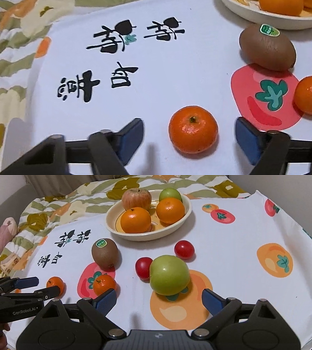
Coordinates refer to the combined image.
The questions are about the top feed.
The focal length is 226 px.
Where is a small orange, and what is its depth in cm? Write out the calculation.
Pixel: (193, 129)
Opposite edges: (183, 107), (202, 152)
Size in pixels = sqrt((202 - 183)**2 + (152 - 107)**2) = 49 px
Real size ~ 3.9 cm
Depth = focal length * real size / size in pixels = 226 * 3.9 / 49 = 18.0 cm
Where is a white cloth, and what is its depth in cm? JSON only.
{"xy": [162, 73], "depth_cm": 24.1}
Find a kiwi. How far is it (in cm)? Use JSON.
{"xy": [267, 51], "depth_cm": 21.4}
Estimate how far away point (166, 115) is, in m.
0.205
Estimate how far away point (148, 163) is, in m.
0.173
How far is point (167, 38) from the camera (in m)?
0.282
